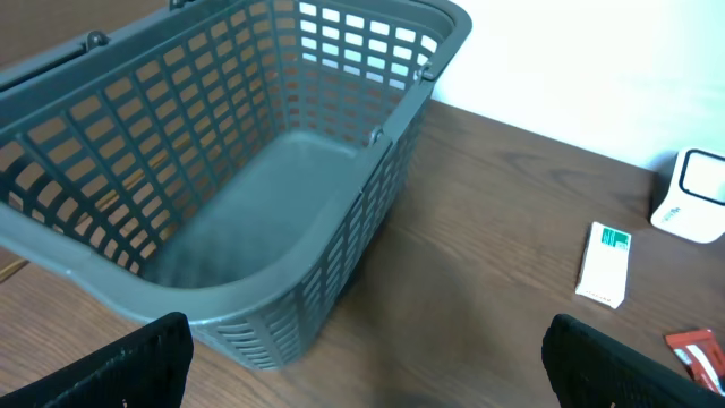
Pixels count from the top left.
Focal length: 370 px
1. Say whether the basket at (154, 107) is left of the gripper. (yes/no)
yes
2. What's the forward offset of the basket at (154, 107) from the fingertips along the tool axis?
about 13.6 in
